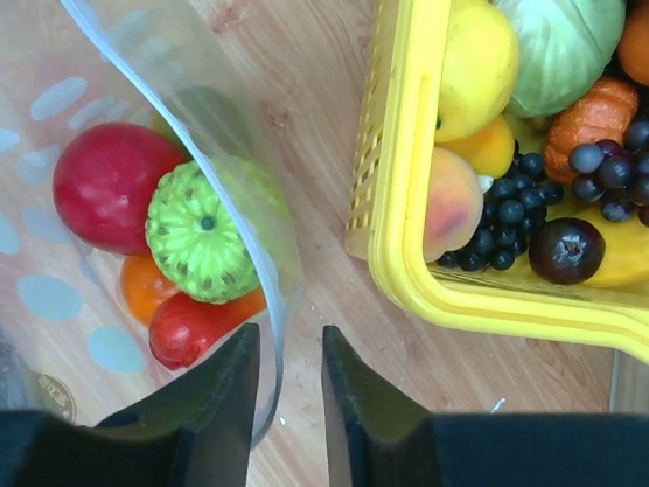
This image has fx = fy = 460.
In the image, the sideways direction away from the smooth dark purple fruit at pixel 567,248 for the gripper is left.
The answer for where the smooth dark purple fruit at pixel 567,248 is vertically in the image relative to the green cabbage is down.
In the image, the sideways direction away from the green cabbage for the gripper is left.
